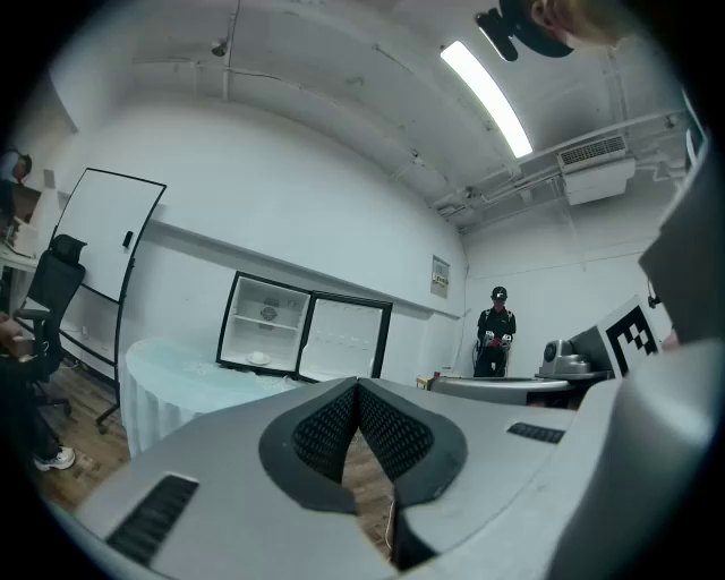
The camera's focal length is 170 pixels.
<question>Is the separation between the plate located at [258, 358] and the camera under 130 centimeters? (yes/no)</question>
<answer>Yes</answer>
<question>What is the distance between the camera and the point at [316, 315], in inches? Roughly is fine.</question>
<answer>Roughly 32 inches from the viewpoint.</answer>
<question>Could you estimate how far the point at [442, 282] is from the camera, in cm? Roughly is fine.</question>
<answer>226 centimeters or so.</answer>
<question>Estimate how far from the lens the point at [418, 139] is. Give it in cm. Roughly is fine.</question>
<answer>Somewhere near 146 centimeters.</answer>
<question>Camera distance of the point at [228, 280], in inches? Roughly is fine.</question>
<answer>Approximately 44 inches.</answer>
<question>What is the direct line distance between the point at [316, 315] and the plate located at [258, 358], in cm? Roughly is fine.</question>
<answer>Best guess: 37 centimeters.</answer>
